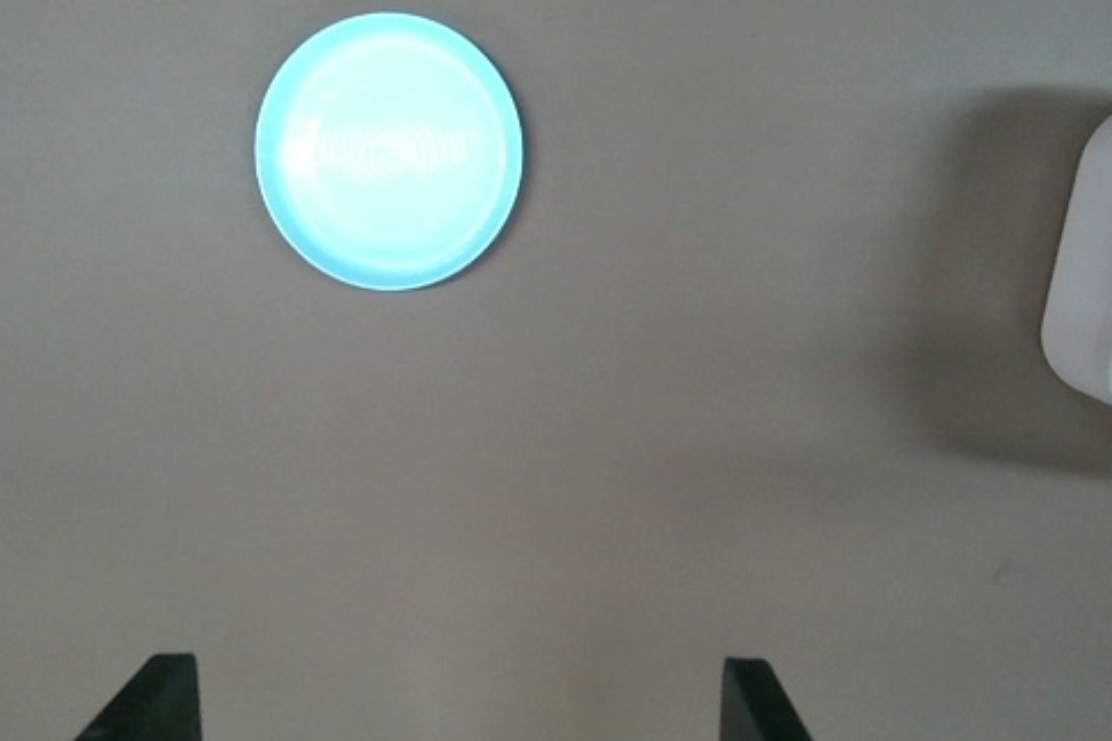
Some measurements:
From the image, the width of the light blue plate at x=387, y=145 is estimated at nineteen centimetres.
